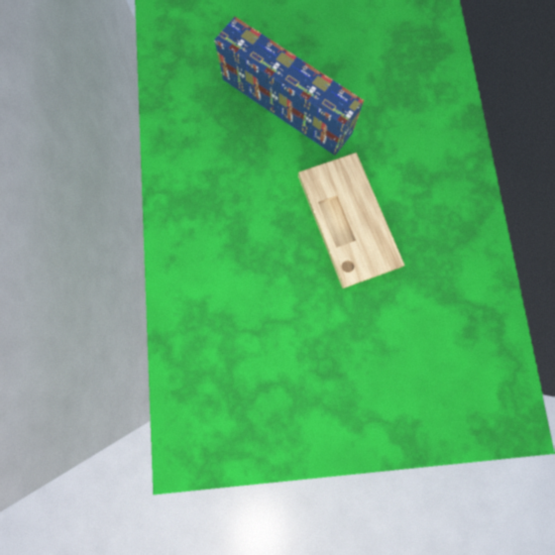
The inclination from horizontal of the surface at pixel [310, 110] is 89°.
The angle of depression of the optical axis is 80°.
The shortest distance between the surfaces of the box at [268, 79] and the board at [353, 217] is 1 cm.
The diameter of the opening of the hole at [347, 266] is 2 cm.
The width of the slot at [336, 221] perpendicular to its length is 3 cm.
